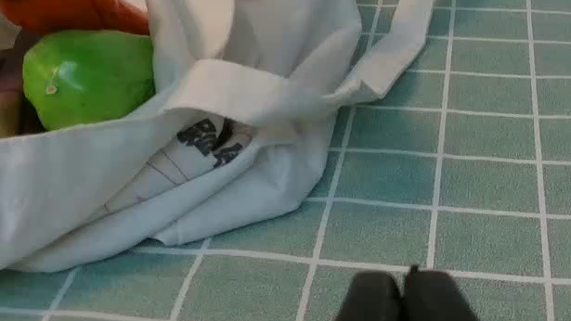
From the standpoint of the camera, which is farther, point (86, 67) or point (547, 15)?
point (547, 15)

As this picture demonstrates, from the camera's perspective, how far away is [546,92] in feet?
1.485

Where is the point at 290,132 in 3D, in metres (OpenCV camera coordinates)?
(0.002, -0.013, 0.387)

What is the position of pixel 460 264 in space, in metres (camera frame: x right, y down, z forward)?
(0.074, 0.044, 0.354)

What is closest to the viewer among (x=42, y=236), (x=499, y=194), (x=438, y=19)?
(x=42, y=236)

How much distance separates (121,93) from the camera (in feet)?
1.165

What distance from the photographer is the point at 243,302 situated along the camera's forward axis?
34.2 centimetres

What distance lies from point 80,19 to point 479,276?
8.00 inches

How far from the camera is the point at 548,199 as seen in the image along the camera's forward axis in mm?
384

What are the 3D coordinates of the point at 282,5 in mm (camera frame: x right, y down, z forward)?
(-2, -82, 443)

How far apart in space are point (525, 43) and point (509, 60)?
0.075 feet

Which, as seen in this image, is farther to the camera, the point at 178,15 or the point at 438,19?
the point at 438,19

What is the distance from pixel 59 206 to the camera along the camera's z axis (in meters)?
0.331

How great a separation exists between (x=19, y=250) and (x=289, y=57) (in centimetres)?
16.0

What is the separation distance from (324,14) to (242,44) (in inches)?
2.57

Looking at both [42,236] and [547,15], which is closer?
[42,236]

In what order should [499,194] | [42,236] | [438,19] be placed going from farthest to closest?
[438,19] > [499,194] > [42,236]

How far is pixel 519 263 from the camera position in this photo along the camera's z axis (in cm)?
35.3

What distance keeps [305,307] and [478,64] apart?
0.206m

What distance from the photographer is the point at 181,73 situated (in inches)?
14.21

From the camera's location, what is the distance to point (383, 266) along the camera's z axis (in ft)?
1.162

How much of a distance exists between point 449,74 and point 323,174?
0.113 metres

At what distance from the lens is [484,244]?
0.363 metres
